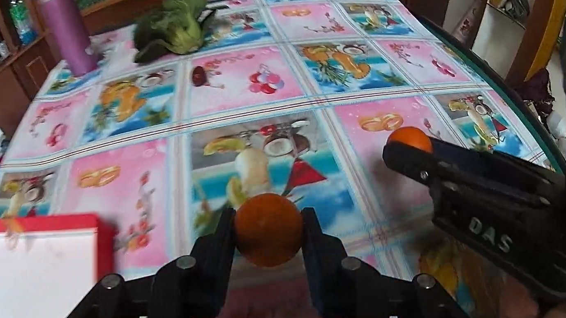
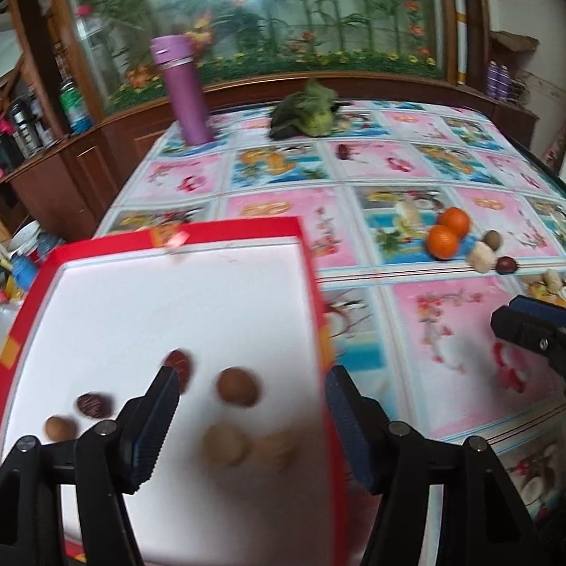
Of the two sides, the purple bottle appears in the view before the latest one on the left.
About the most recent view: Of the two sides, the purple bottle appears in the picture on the left.
